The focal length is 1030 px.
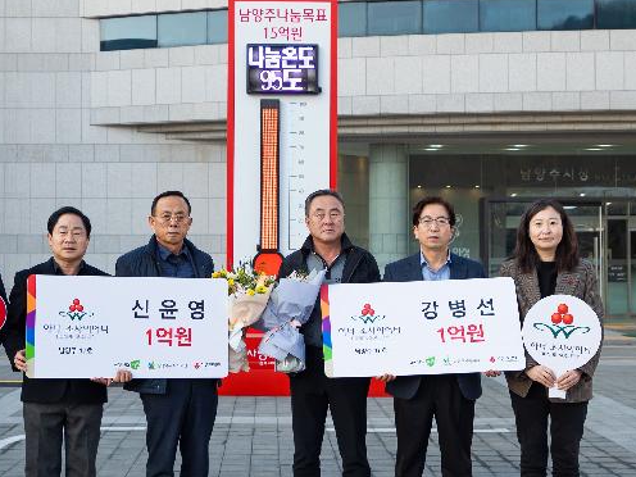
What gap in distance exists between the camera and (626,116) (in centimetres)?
2294

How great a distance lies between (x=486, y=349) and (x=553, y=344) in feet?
1.17

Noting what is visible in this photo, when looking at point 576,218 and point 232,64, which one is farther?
point 576,218

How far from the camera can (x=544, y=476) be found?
5881 mm

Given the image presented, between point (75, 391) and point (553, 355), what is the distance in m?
2.64

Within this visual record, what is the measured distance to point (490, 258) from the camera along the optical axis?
83.1 ft

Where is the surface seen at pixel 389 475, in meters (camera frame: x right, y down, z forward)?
(0.55, 1.85, 8.15)

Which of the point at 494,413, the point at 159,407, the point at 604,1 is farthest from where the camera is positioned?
the point at 604,1

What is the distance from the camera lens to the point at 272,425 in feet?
33.9

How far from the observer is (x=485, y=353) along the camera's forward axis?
579 cm

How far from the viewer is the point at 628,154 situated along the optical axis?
25.4m

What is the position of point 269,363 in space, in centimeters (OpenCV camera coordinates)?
(-56, 145, 1196)

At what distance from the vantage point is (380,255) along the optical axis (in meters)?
25.2

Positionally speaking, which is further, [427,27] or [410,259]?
[427,27]

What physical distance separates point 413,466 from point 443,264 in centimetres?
117

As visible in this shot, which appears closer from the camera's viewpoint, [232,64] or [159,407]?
[159,407]

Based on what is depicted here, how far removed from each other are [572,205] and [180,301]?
812 inches

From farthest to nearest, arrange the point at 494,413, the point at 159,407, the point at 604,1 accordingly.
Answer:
the point at 604,1 → the point at 494,413 → the point at 159,407

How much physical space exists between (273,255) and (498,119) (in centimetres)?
1255

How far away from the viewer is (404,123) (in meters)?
23.5

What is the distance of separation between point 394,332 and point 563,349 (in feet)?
3.00

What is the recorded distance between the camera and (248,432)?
32.5ft

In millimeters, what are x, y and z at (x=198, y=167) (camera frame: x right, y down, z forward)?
(-2949, -1750, 25068)
